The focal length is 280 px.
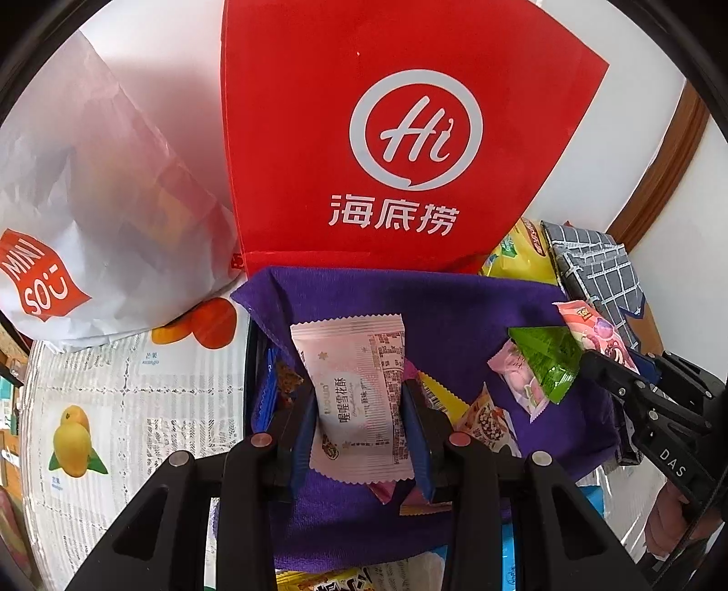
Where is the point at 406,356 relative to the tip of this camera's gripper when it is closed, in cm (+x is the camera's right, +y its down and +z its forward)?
(3.9, -0.2, 9.5)

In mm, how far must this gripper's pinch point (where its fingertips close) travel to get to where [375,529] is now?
101

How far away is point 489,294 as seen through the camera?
256 millimetres

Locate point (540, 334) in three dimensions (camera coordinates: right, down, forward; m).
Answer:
(0.161, 0.017, 0.210)

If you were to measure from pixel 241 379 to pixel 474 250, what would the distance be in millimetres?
220

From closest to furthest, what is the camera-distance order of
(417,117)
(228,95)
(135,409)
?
(228,95), (417,117), (135,409)

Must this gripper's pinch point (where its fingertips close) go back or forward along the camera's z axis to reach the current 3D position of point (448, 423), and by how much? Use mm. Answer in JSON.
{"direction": "back", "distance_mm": 45}

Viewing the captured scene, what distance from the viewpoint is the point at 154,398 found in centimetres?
16.6

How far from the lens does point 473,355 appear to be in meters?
0.235

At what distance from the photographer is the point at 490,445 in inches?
5.31

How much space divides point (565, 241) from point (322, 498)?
41.4 centimetres

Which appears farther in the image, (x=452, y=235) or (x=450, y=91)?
(x=452, y=235)

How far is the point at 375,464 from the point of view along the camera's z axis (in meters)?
0.109

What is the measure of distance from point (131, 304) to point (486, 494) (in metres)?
0.222

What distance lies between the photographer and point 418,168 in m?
0.158

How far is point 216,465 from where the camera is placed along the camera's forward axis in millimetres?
69

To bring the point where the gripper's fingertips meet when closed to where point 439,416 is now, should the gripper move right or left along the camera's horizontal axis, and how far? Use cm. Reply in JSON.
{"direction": "right", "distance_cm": 2.8}

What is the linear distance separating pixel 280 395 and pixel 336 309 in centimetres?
10.2

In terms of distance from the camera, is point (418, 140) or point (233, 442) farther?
point (233, 442)

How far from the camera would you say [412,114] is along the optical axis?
12.5cm

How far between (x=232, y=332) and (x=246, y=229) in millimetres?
86

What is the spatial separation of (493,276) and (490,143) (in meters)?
0.155

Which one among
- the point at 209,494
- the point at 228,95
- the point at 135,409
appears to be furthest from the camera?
the point at 135,409

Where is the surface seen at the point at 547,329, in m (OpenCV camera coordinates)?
(0.167, 0.013, 0.207)

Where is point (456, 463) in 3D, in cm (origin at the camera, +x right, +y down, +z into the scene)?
(2.8, 4.2, 6.9)

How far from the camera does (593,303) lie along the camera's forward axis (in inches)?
9.30

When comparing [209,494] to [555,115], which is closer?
[209,494]
